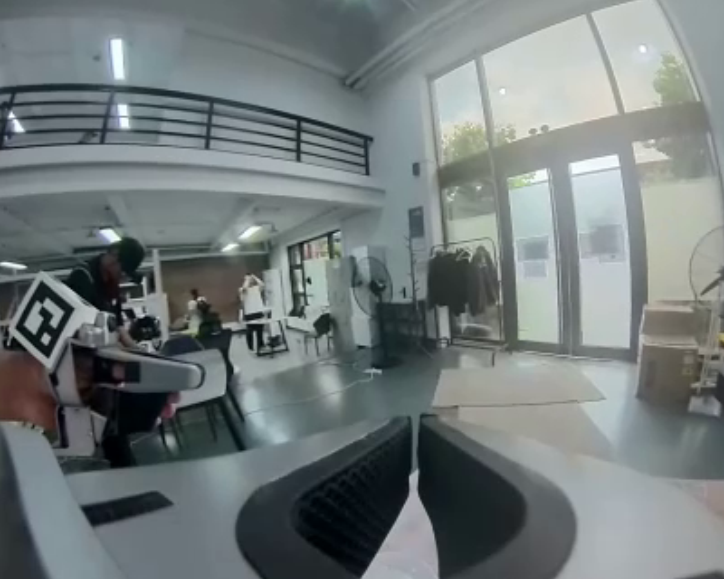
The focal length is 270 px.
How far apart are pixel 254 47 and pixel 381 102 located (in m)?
2.201

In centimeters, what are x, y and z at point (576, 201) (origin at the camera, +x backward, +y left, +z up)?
(-234.9, -238.5, 100.2)

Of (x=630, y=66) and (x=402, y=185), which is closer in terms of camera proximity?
(x=630, y=66)

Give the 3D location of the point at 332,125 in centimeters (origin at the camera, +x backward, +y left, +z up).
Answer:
(-382.2, 54.1, 250.0)

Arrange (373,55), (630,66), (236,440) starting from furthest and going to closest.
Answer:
(373,55) → (630,66) → (236,440)

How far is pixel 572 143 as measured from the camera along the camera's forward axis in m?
2.243

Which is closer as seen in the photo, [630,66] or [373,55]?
[630,66]

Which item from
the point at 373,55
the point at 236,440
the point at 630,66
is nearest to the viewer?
the point at 236,440

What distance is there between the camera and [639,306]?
6.301ft

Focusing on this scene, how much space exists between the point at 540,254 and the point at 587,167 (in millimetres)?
1180

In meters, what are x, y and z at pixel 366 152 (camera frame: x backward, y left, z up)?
(-4.388, -0.013, 2.355)

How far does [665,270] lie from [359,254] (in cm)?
403.8

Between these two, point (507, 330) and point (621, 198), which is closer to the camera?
point (621, 198)

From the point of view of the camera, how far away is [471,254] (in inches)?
122.32

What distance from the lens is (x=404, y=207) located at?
3965 millimetres

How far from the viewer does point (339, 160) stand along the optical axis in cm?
378.1

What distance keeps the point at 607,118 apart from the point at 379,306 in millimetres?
3626

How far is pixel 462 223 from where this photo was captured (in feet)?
11.731

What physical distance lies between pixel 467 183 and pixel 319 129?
238.4 cm

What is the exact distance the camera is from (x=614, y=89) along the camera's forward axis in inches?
67.38

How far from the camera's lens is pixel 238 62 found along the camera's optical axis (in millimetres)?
2894

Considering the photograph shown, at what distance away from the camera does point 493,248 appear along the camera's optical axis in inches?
119.94

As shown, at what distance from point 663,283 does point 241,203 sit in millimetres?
5435
